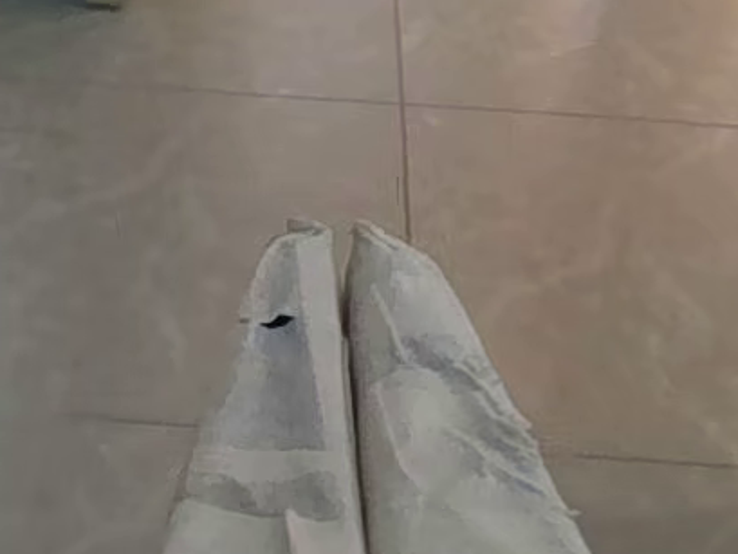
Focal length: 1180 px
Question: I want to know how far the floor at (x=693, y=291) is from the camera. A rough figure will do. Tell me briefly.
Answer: It's roughly 131 cm from the lens.

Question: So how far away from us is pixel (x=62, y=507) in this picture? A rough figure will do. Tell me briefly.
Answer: It's roughly 96 cm from the lens.

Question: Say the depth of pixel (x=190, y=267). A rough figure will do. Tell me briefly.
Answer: It's about 125 cm away.

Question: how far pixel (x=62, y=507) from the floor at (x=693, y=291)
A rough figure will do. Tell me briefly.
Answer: About 72 cm, straight-line.

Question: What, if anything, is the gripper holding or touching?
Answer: The gripper doesn't appear to be holding or touching anything.

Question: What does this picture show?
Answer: Two pale, worn-looking gripper fingers point out over a beige tiled floor with thin dark seams.

